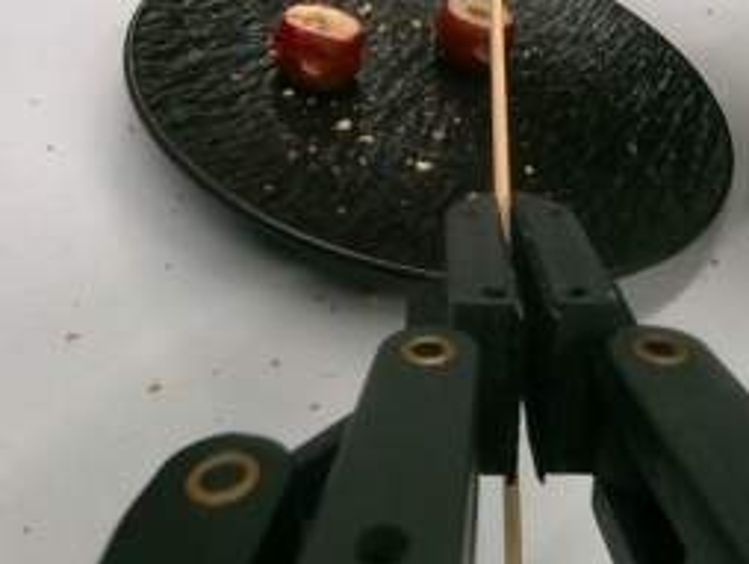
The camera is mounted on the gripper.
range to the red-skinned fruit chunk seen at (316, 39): 20.4 cm
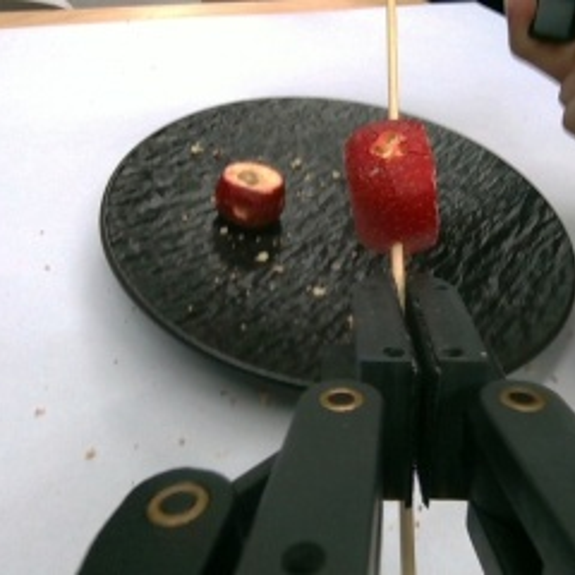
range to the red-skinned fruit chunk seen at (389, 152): 10.2 cm
